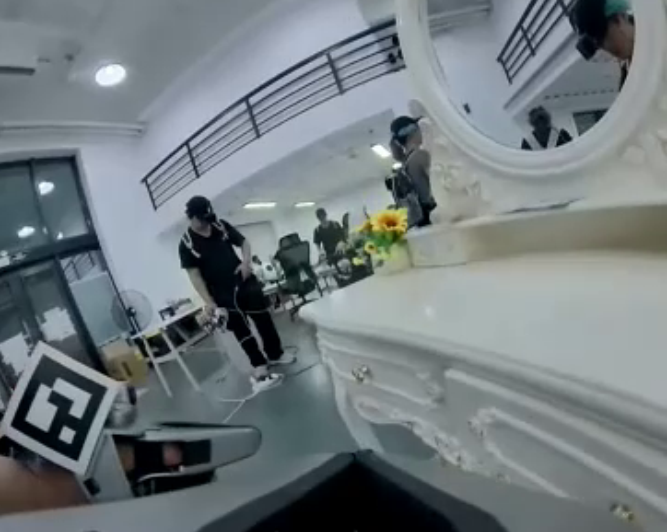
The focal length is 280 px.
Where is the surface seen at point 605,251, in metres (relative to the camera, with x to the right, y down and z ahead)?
(0.420, -0.041, 0.328)

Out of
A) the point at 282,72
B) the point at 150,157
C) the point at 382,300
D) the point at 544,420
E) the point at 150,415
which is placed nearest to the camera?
the point at 544,420

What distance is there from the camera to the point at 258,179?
491.1cm

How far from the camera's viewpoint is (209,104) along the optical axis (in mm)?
4661

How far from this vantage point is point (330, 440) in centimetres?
120.9

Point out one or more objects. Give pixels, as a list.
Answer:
- table (645, 328)

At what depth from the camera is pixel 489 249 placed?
0.519 meters

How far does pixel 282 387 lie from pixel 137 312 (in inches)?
163.01

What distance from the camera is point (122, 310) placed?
444.5 cm

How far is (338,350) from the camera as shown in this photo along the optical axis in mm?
526

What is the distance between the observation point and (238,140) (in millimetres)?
4614

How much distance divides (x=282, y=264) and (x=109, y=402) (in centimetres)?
374.8

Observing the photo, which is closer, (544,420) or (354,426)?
(544,420)

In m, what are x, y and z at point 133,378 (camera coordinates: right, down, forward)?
(-3.304, 1.697, 3.820)

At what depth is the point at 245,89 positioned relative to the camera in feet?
14.313

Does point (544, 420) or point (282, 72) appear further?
point (282, 72)

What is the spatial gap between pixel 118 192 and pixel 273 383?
548.7 centimetres

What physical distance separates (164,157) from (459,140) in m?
6.259
